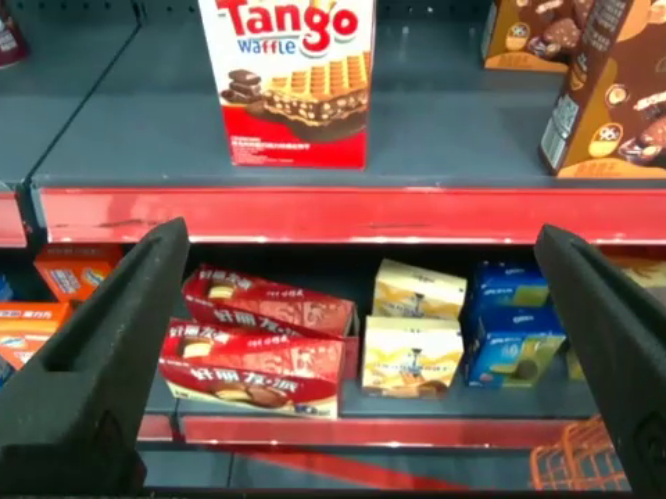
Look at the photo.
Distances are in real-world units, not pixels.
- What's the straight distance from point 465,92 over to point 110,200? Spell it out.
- thirty-four centimetres
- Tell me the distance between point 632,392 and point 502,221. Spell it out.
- twenty-nine centimetres
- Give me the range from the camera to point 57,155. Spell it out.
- thirty-seven centimetres
